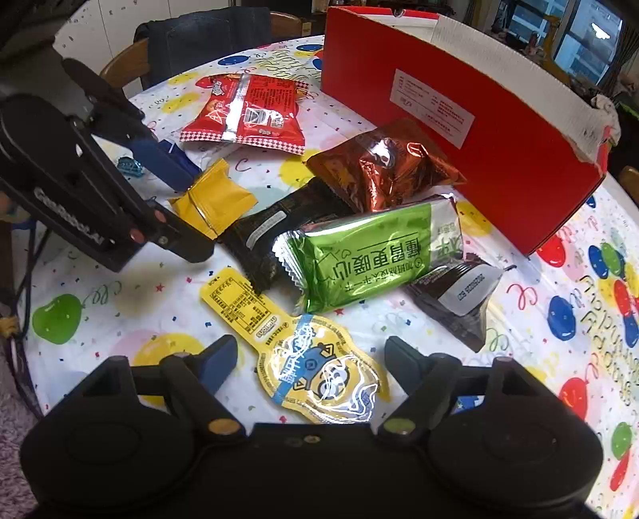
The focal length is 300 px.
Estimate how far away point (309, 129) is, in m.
0.258
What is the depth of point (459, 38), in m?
0.281
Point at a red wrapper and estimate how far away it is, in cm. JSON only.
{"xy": [249, 109], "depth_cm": 21.6}
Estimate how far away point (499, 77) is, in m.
0.274
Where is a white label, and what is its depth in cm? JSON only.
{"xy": [433, 109], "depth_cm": 20.0}
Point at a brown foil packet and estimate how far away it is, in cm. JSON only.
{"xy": [249, 238], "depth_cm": 17.3}
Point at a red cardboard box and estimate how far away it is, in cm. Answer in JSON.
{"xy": [529, 148], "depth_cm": 15.0}
